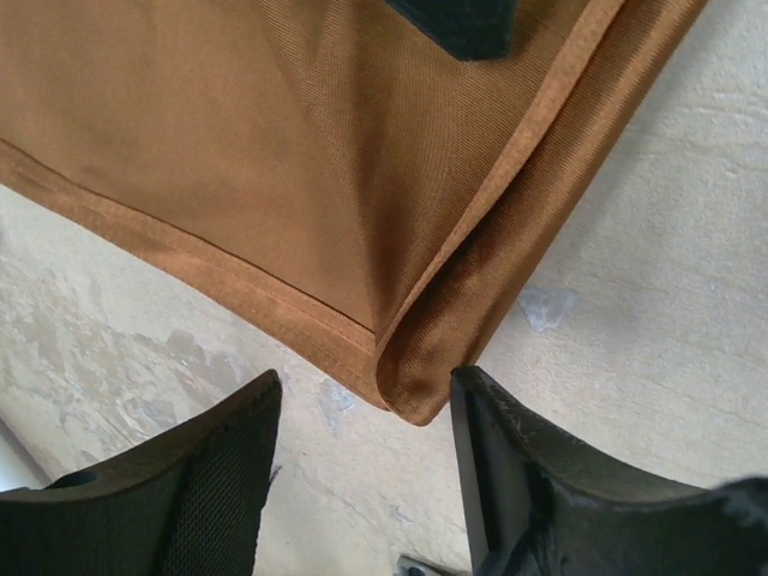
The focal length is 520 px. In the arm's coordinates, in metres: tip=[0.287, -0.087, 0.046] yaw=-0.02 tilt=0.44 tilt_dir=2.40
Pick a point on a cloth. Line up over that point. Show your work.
Cloth: at (339, 173)
Going straight down, the gripper lands at: (392, 349)
Gap right in the image ≈ -0.020 m
Gap up in the image ≈ 0.051 m
Image right, in the arm's axes = (cos(yaw), sin(yaw)) = (cos(-0.02), sin(-0.02)) = (1.000, -0.020)
Image up, in the arm's axes = (-sin(yaw), cos(yaw)) = (0.020, 1.000)
Move = gap right × image right + gap up × image up = -0.020 × (1.000, -0.020) + 0.051 × (0.020, 1.000) = (-0.019, 0.051) m
Goal = tip + move = (0.287, -0.087) + (-0.019, 0.051) = (0.268, -0.036) m
Length of the move = √((-0.019)² + 0.051²) = 0.054 m
Lined up before the move (within 0.02 m)? 0.054 ≥ 0.02, so no
